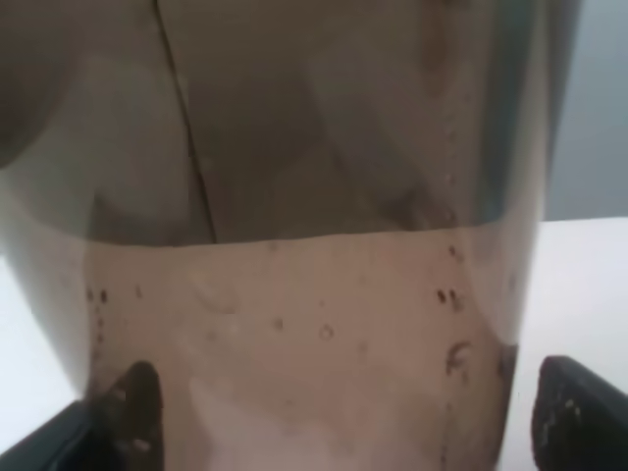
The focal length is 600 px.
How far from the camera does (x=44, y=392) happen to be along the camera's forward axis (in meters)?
0.203

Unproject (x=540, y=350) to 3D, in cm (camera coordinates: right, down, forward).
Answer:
(7.6, 4.0, 20.2)

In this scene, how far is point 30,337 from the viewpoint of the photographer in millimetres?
226

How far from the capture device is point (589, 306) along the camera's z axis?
0.217 meters

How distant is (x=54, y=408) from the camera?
196 millimetres

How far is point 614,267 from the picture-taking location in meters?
0.234

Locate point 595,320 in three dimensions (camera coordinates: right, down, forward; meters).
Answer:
(0.099, 0.031, 0.211)

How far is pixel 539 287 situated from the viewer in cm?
22.8

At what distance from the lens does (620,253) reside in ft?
0.793

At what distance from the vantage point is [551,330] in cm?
20.8

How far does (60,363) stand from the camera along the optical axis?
21.3cm

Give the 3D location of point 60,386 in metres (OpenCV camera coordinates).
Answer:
(-0.086, 0.052, 0.205)
